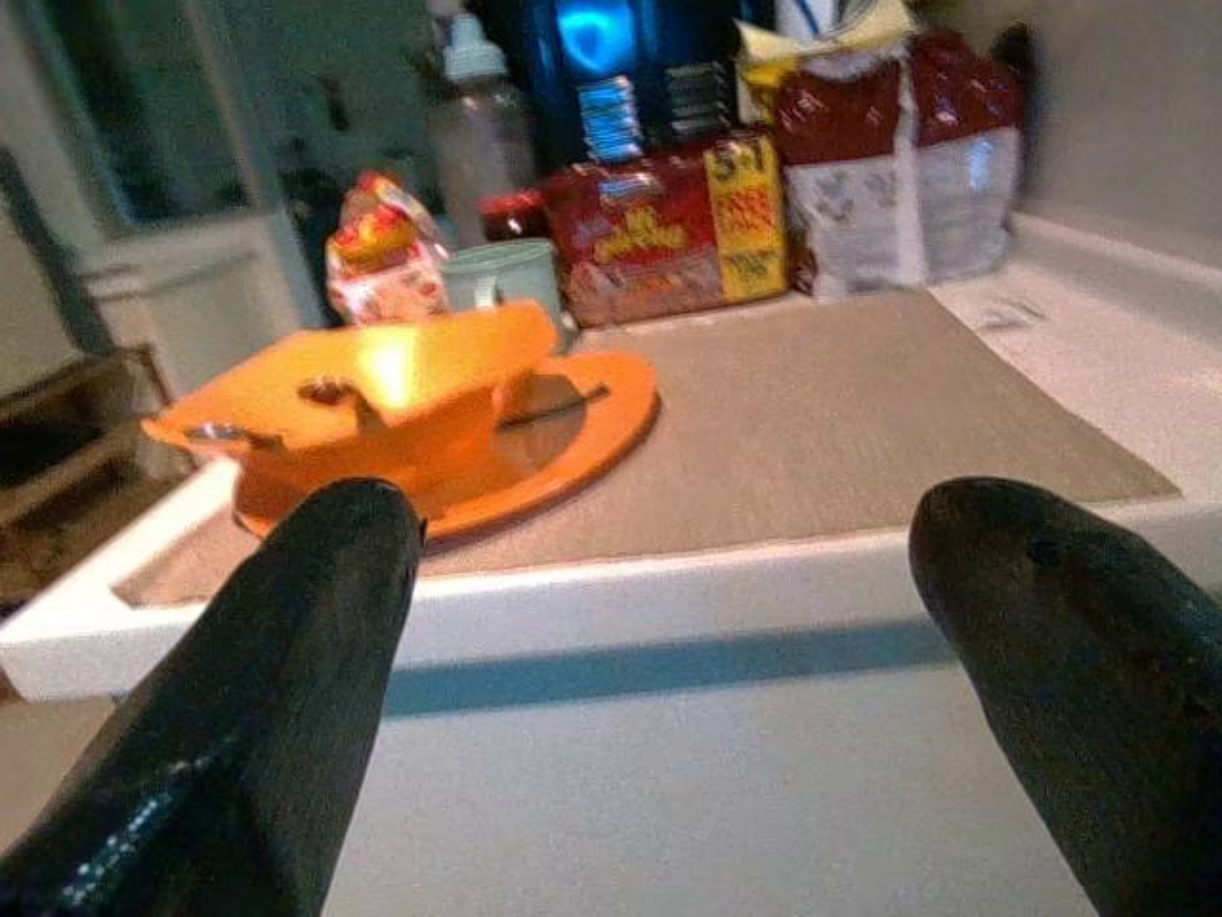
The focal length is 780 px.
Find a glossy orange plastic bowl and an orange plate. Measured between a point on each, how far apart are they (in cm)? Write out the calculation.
Glossy orange plastic bowl: at (291, 444), depth ≈ 29.1 cm
Orange plate: at (541, 459), depth ≈ 36.6 cm
Gap in the image plane ≈ 8.8 cm
Depth gap = 36.6 - 29.1 = 7.5 cm
Total distance = sqrt(gap in the image plane^2 + depth gap^2) = sqrt(8.8^2 + 7.5^2) = 11.6 cm
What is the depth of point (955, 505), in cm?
9.1
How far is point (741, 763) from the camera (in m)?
0.336
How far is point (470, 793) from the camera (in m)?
0.357
